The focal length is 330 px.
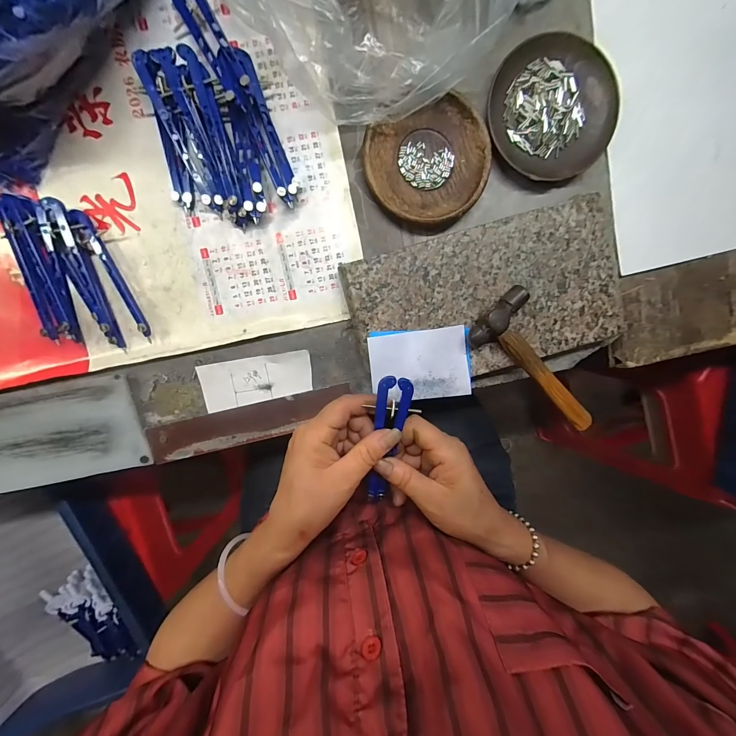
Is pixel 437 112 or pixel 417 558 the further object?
pixel 437 112

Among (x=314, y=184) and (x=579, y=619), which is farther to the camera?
(x=314, y=184)

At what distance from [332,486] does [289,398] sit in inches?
4.56

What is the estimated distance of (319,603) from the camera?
225 millimetres

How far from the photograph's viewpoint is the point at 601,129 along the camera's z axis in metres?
0.30

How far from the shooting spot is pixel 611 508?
96.7cm

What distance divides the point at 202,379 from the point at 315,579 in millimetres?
205

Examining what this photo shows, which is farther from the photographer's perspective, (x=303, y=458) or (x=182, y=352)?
(x=182, y=352)

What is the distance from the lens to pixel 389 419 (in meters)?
0.26

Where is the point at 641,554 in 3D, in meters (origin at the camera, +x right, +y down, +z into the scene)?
(0.835, 0.569, 0.993)

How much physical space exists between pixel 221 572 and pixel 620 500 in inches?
43.23

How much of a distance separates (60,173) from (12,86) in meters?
0.07

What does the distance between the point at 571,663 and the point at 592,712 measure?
0.063 ft

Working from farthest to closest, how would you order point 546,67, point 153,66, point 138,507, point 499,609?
point 138,507, point 546,67, point 153,66, point 499,609

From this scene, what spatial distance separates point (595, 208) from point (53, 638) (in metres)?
1.02

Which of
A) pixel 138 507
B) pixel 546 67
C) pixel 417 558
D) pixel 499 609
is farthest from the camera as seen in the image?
pixel 138 507

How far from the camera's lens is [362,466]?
0.25m

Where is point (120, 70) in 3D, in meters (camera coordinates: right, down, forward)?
(-0.214, -0.258, 0.282)

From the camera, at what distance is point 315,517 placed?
0.24 meters

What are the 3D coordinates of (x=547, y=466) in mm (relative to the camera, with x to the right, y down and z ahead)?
(593, 325, 1075)

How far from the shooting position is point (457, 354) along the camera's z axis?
306 millimetres

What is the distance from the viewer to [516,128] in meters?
0.30

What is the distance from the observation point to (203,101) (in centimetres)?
26.3
